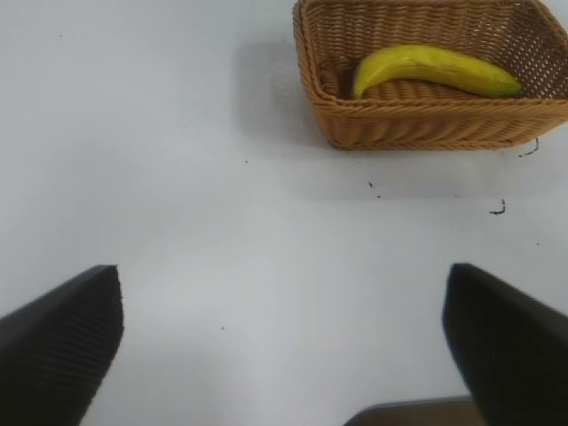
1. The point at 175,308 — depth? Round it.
About 12 in.
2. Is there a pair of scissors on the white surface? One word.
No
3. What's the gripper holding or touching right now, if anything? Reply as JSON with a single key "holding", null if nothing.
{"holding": null}
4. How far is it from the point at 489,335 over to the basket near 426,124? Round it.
It comes to 11 in.
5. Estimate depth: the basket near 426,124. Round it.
Depth: 14 in.
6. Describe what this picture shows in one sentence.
A wicker basket with a yellow banana in it sits on a white surface with a few small dark marks, with dark gripper fingers blurred at the lower edges.
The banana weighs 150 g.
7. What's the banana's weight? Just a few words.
150 g
